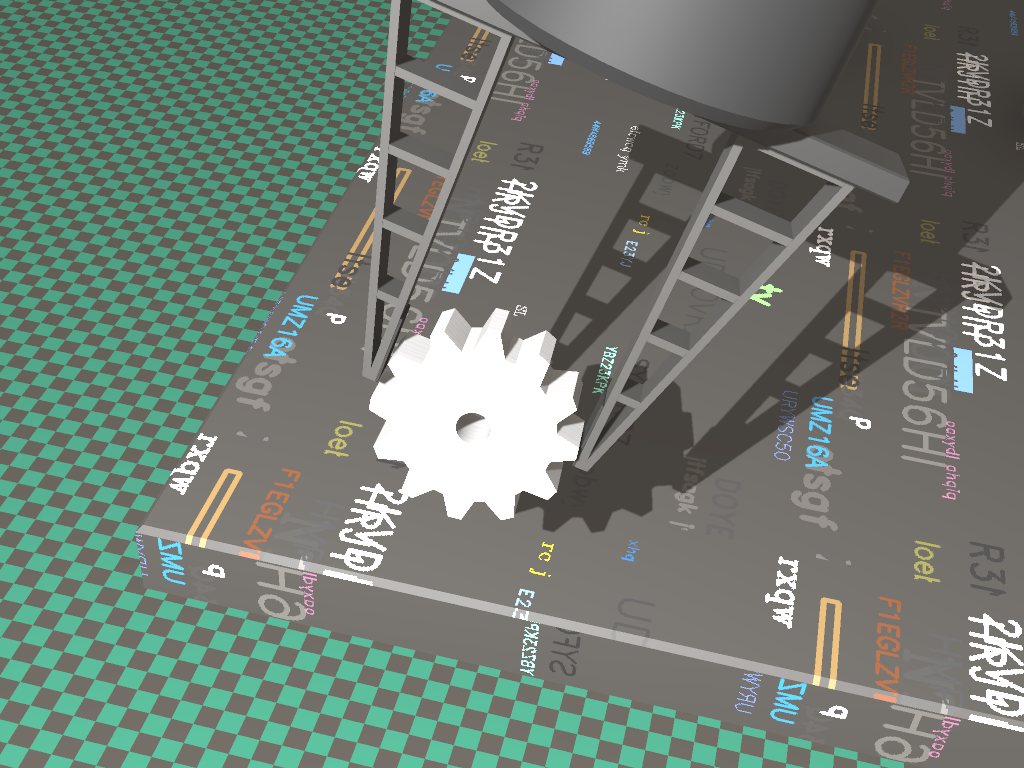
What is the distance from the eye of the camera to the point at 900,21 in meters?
0.742

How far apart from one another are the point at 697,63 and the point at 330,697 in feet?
4.464

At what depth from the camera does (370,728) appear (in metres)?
1.511

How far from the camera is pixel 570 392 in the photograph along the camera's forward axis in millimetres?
331

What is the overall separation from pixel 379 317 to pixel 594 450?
61 mm

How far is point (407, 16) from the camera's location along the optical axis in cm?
30.6

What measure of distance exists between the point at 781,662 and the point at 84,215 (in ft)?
6.495

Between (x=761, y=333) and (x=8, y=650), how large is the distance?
1.262 meters

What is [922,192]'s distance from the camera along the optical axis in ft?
2.009

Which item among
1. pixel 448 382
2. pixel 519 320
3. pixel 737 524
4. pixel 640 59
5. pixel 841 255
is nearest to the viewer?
pixel 640 59

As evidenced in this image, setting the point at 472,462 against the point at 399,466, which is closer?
the point at 472,462

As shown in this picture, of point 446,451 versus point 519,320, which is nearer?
point 446,451

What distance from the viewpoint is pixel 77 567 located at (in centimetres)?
165.7

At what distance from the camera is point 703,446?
47.8 cm

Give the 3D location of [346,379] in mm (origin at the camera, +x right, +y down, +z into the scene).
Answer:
(-58, -2, 493)

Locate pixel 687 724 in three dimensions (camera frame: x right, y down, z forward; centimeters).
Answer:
(19.3, 37.5, 154.1)

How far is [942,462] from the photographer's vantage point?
48.0 cm

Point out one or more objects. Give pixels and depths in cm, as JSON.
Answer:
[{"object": "gear", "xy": [490, 388], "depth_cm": 33.0}]
